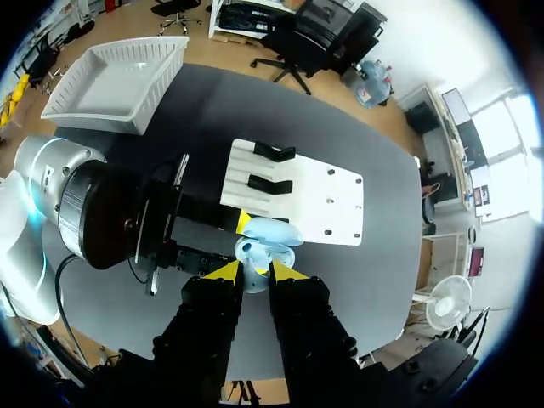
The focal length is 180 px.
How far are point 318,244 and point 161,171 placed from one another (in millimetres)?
308

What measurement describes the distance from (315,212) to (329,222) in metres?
0.04

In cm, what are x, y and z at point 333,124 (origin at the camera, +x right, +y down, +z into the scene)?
(17.4, -18.0, 38.9)

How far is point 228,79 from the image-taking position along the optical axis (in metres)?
0.34

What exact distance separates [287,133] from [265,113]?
0.06 metres

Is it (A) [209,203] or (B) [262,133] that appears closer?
(A) [209,203]

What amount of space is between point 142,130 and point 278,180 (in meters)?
0.27

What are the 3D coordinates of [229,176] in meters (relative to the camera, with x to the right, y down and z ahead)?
(-0.054, -0.036, 0.290)

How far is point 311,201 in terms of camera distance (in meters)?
0.32

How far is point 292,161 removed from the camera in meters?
0.33

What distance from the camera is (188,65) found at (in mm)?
318

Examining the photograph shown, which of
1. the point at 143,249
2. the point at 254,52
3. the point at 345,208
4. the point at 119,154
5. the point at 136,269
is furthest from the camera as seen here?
the point at 254,52

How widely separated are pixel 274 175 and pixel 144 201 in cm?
22.6

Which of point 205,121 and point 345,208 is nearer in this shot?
point 205,121

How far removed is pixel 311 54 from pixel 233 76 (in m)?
1.10

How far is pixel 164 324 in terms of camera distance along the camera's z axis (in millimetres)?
219

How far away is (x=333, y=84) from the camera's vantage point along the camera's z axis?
5.016ft

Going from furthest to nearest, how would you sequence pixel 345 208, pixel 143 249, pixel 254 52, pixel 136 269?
pixel 254 52 → pixel 345 208 → pixel 136 269 → pixel 143 249

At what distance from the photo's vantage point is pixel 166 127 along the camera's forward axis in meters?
0.28

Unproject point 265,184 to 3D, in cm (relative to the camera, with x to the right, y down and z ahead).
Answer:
(0.6, -2.2, 28.3)

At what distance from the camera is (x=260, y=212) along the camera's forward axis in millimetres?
295

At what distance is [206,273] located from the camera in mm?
135

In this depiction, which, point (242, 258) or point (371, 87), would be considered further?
point (371, 87)
